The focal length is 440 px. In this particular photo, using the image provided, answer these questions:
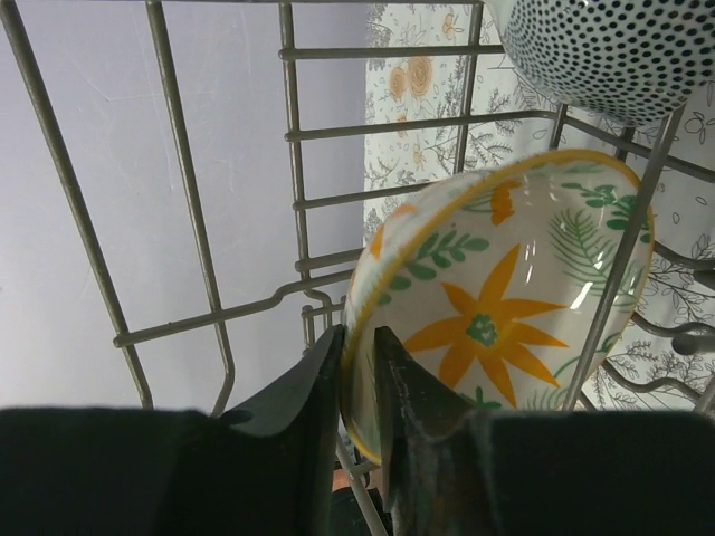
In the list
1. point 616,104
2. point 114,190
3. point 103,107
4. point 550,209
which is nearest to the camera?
point 616,104

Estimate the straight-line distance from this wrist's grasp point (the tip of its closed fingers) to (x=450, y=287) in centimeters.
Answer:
4.4

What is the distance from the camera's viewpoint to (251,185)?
0.531 meters

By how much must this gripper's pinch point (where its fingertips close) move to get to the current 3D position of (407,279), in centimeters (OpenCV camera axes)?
(1.7, -1.6, 1.0)

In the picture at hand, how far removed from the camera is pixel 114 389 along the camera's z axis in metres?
0.591

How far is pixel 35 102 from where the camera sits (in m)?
0.127

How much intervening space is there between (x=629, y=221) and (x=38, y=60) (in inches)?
19.56

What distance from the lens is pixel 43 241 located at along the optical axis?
47.2cm

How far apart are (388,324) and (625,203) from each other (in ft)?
0.305

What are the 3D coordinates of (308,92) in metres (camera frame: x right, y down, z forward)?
(-0.061, -0.209, 0.503)

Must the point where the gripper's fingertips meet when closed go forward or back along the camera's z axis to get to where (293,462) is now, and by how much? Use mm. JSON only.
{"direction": "back", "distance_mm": 96}

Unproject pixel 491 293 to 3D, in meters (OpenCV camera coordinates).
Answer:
(0.053, 0.008, 0.178)

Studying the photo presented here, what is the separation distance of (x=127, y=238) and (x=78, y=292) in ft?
0.293

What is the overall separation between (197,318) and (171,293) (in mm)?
413

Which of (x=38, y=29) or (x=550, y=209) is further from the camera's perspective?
(x=38, y=29)

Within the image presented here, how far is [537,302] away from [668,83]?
0.097 m

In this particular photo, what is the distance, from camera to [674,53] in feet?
0.323

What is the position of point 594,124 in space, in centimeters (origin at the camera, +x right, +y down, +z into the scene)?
(12.1, -7.7, 22.4)

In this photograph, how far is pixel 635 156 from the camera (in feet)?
0.676

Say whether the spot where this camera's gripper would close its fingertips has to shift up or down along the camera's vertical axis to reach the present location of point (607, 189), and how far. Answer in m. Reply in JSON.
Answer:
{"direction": "up", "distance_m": 0.047}

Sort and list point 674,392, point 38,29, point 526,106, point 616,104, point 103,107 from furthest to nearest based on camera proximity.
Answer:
point 103,107
point 38,29
point 526,106
point 674,392
point 616,104

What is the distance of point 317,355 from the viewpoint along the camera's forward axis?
4.24 inches

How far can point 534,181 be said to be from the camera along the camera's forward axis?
0.152m

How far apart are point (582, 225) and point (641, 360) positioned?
10.9cm

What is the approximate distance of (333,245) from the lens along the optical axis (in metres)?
0.614

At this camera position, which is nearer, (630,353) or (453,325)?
(453,325)
